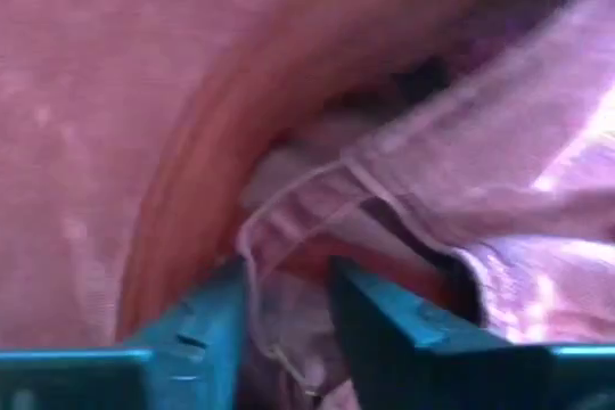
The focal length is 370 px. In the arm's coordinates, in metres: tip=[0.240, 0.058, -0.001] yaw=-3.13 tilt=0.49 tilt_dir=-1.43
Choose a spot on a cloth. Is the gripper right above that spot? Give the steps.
Cloth: pixel (280, 228)
Where the gripper would land: (293, 268)
Error right in the image ≈ -0.004 m
Error up in the image ≈ 0.012 m
Image right, in the arm's axes = (cos(yaw), sin(yaw)) = (cos(-3.13), sin(-3.13)) = (-1.000, -0.012)
Image up, in the arm's axes = (-sin(yaw), cos(yaw)) = (0.012, -1.000)
Move = error right * image right + error up * image up = -0.004 * (-1.000, -0.012) + 0.012 * (0.012, -1.000) = (0.004, -0.012) m
Goal = tip + move = (0.240, 0.058) + (0.004, -0.012) = (0.244, 0.046) m
Distance to move = sqrt(0.004^2 + (-0.012)^2) = 0.013 m
Lined up (within 0.02 m)? 0.013 < 0.02, so yes
